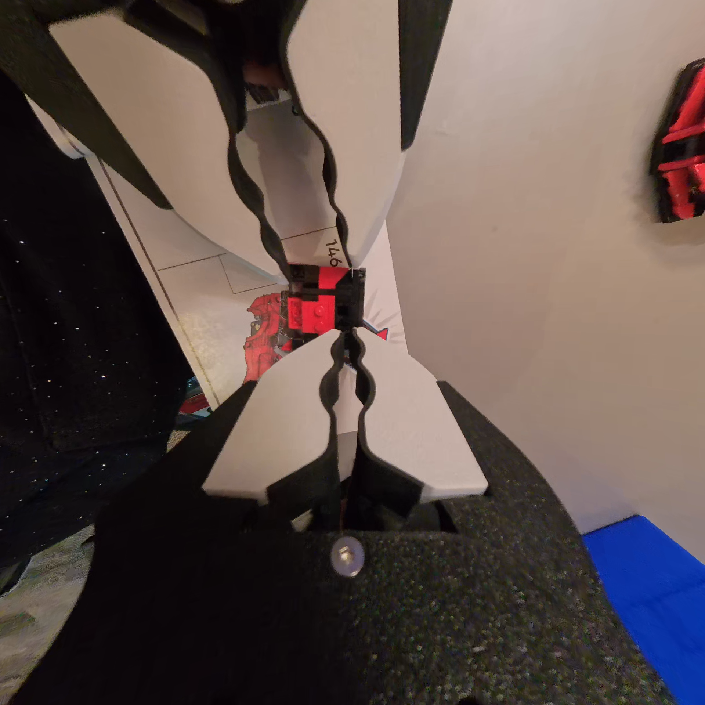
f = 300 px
- Which of these is closer to the viewer: the surface at (251, 300) or the surface at (186, 440)?
- The surface at (186, 440).
- For this image, determine the depth of the surface at (36, 431).
- 16.8 centimetres.
- Determine the distance from the surface at (13, 147) to the surface at (251, 300).
- 11.7 centimetres.
- Distance of the surface at (13, 147) from the lens?
- 13.0 centimetres.
